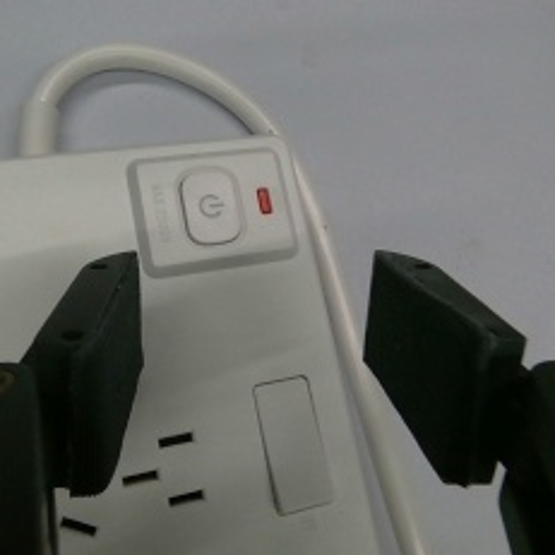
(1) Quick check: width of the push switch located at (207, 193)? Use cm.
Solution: 1.4 centimetres
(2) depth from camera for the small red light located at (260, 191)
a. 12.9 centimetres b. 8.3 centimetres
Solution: a
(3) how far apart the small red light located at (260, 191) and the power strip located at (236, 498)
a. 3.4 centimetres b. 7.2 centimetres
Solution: b
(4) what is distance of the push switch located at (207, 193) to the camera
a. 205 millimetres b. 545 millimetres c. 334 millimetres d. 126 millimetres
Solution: d
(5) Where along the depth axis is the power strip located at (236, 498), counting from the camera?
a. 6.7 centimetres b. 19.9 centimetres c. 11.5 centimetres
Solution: c
